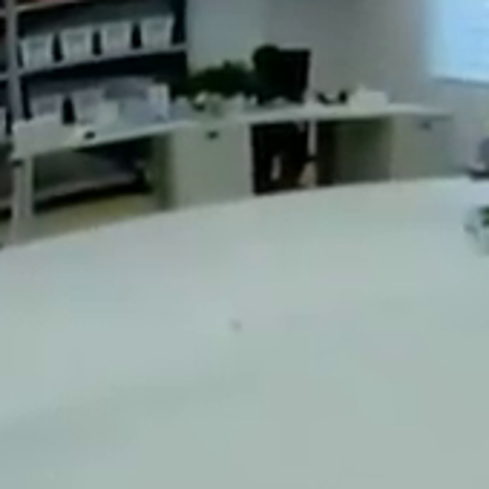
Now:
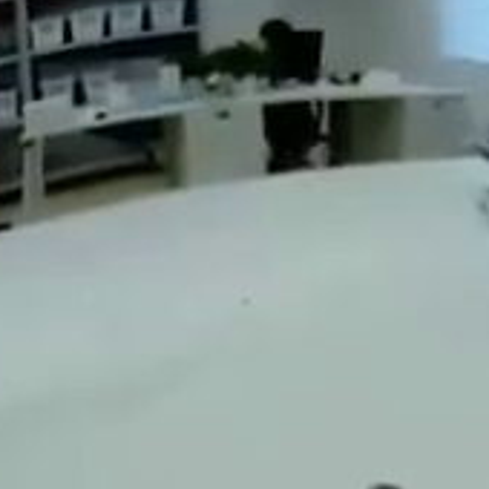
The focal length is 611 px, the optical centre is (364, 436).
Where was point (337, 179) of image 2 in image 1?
[326, 199]
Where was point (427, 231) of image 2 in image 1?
[414, 251]
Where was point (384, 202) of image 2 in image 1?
[371, 223]
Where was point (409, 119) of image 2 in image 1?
[397, 139]
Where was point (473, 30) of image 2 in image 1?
[460, 49]
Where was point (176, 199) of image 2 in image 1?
[166, 219]
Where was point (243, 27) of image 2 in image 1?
[231, 47]
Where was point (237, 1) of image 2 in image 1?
[225, 20]
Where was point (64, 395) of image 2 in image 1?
[56, 415]
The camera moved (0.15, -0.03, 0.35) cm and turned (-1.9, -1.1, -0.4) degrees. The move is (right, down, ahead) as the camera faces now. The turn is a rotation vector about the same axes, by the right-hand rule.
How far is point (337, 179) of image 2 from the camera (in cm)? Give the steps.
Same point in image 1: (326, 199)
Lens distortion: too large to triangulate
Estimated depth ≈ 113.9 cm
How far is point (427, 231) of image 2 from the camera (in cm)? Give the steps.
Same point in image 1: (414, 251)
Lens distortion: too large to triangulate
Estimated depth ≈ 87.2 cm
